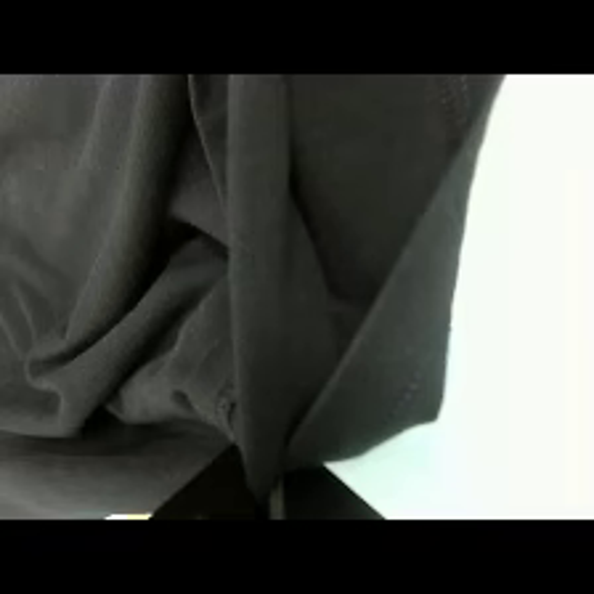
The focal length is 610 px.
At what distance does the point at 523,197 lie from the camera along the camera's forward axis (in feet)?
0.471

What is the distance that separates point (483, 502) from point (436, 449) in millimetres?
20

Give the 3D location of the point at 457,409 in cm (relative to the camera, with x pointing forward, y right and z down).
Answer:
(17.3, 5.7, 2.3)

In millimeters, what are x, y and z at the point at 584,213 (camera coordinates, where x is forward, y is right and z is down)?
(137, 73, -26)

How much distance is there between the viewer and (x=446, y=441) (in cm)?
17.9

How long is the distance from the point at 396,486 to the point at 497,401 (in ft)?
0.159

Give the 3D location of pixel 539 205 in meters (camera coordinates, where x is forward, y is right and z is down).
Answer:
(0.142, 0.066, -0.029)

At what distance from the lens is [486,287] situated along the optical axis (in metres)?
0.156

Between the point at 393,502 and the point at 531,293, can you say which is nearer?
the point at 531,293

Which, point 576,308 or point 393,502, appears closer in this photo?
point 576,308

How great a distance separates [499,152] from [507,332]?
0.045 metres

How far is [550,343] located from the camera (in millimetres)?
151

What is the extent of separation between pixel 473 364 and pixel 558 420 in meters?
0.025

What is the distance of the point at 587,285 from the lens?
5.56 inches

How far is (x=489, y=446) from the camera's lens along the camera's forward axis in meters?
0.171

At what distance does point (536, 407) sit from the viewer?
6.23 inches

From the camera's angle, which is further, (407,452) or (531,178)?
(407,452)

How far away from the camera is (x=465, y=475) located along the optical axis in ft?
0.586

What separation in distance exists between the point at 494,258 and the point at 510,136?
0.029 m

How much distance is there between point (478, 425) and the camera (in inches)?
6.71
